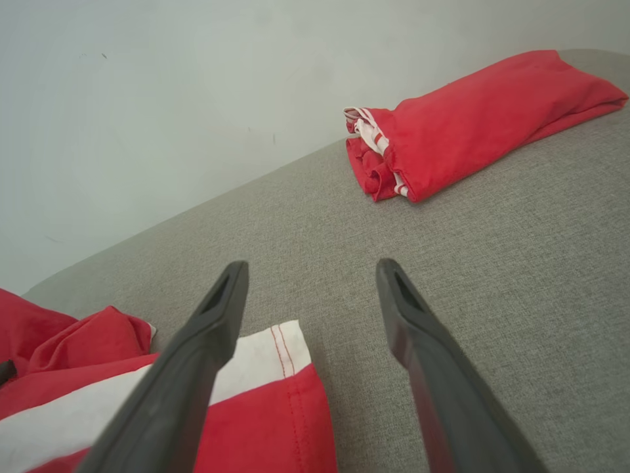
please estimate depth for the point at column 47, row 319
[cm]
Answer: Somewhere near 24.3 centimeters.
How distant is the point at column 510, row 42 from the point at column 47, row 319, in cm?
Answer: My estimate is 68.3 centimeters.
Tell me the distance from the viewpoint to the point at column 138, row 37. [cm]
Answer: Depth: 48.8 centimeters.
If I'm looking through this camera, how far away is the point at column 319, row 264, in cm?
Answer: Somewhere near 24.2 centimeters.
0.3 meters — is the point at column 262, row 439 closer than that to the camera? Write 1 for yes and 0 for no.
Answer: 1
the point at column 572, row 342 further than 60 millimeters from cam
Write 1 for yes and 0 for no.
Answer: 1
